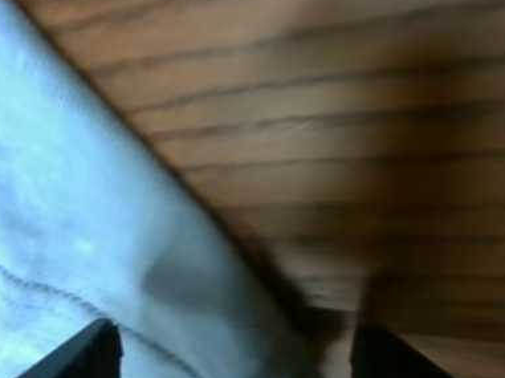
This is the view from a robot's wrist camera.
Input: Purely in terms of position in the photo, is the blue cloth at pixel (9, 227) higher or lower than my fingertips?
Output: Higher
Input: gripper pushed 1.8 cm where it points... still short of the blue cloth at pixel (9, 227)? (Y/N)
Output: Y
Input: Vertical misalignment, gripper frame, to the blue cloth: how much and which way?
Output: 1.0 cm up
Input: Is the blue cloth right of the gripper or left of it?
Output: Left
